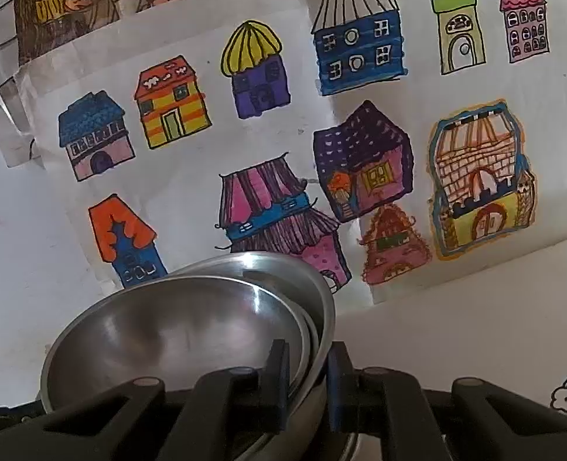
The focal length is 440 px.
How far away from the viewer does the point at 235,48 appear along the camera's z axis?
23.1 cm

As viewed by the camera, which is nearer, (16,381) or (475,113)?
(475,113)

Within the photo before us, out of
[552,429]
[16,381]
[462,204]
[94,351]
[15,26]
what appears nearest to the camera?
[552,429]

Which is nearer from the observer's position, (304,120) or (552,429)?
(552,429)

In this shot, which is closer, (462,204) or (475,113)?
(475,113)

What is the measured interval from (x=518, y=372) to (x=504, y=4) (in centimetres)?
22.5

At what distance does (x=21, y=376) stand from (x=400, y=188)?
0.358m

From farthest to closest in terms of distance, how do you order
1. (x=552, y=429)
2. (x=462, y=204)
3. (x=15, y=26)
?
(x=462, y=204) > (x=15, y=26) > (x=552, y=429)

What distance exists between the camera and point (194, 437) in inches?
2.63

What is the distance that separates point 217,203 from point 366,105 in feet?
0.360

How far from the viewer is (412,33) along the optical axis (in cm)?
23.2

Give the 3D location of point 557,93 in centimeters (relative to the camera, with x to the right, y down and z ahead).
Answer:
(18.9, -9.8, 24.8)

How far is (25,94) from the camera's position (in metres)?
0.231

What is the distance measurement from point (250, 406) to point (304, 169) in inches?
7.37

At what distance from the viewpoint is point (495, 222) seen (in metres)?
0.279

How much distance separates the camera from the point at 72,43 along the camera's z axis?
223 mm

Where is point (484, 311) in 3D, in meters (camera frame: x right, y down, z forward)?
(0.130, 0.052, 0.257)

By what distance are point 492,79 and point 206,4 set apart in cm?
18.2

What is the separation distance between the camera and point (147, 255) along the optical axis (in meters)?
0.283

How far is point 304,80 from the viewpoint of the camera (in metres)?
0.240

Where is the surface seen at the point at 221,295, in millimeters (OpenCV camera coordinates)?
(-29, 30, 198)

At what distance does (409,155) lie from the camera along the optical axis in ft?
0.866

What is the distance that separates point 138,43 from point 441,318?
0.834ft
